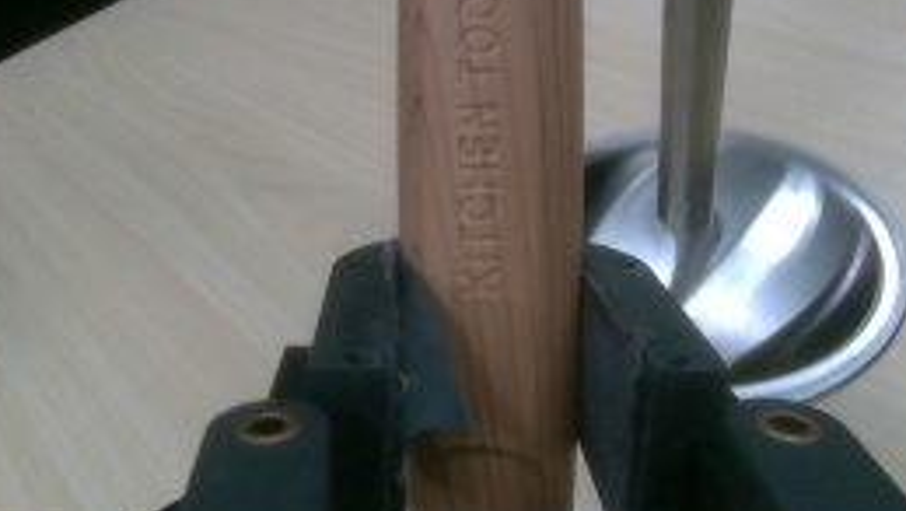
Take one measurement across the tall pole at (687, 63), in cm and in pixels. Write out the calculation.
Physical size ≈ 1.7 cm
Edges: (662, 62), (725, 65)
Size in pixels = √((725 − 662)² + (65 − 62)²) = 63 px
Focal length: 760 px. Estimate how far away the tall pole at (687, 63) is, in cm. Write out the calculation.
Distance = focal length × physical size ÷ size in pixels = 760 × 1.7 ÷ 63 = 20.5 cm
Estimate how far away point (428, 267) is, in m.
0.092
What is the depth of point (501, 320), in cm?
9.0
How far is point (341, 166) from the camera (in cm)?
34.8
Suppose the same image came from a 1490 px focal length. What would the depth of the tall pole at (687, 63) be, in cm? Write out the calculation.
Distance = focal length × physical size ÷ size in pixels = 1490 × 1.7 ÷ 63 = 40.2 cm
